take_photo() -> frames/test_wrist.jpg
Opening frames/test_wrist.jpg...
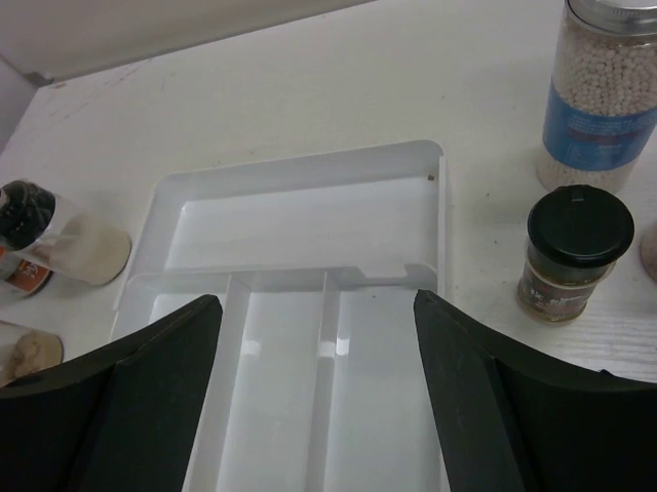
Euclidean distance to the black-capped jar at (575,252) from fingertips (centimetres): 11.3
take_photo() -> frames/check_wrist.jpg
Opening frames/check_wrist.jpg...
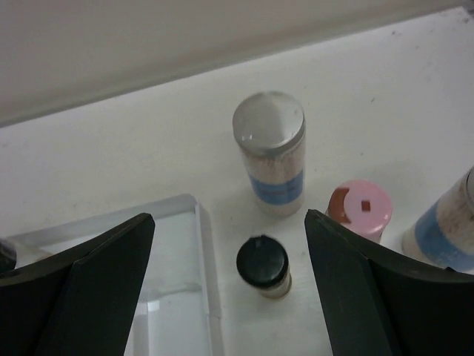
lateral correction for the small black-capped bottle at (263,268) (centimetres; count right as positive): 2.4
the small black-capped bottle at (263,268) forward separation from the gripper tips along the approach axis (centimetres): 1.1
